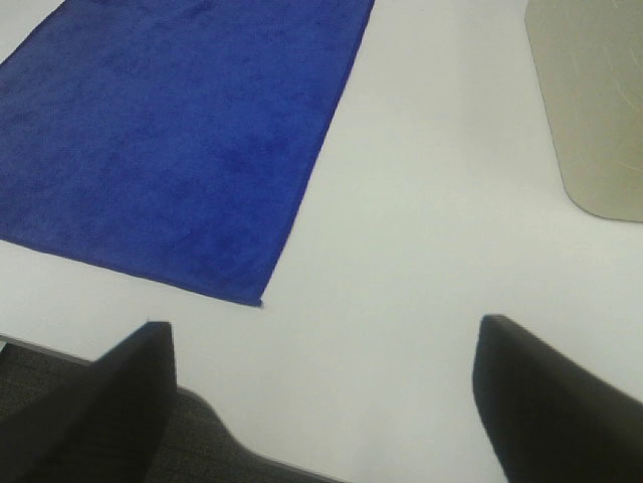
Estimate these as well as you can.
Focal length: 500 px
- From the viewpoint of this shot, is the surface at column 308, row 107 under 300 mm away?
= No
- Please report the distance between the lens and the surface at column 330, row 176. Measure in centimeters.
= 45.2
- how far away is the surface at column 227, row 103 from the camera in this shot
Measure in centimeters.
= 50.8
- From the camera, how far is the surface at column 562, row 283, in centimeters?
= 38.7
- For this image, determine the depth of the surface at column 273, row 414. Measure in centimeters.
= 33.1
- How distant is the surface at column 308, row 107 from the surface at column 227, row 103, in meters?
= 0.082
